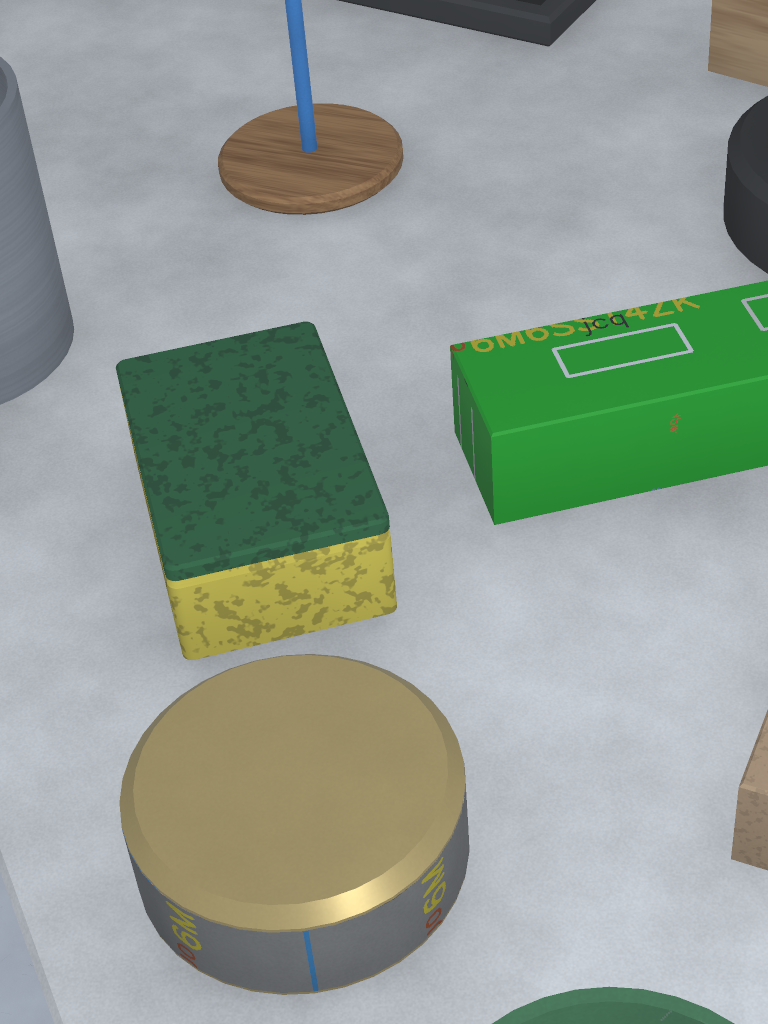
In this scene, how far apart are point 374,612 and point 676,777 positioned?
3.96 inches

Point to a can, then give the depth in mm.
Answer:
(297, 823), 419 mm

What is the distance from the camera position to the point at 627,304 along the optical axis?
2.027ft

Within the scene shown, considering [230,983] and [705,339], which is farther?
[705,339]

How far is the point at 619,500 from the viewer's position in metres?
0.55

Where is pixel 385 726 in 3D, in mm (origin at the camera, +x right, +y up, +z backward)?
(0, -53, -439)

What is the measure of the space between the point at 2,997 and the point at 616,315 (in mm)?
955

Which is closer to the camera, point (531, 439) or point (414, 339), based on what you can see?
point (531, 439)

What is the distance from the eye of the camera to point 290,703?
44.7 centimetres

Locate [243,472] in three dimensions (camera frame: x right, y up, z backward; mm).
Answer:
(-40, 11, -507)

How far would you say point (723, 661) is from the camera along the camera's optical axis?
494mm

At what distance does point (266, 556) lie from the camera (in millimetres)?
486

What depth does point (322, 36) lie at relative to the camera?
77.6 cm

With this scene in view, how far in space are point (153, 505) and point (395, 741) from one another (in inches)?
4.33

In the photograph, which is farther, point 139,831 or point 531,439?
point 531,439

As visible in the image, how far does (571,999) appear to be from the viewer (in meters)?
0.32

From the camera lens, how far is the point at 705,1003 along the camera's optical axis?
41.6 cm

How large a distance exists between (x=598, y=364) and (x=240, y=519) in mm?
123
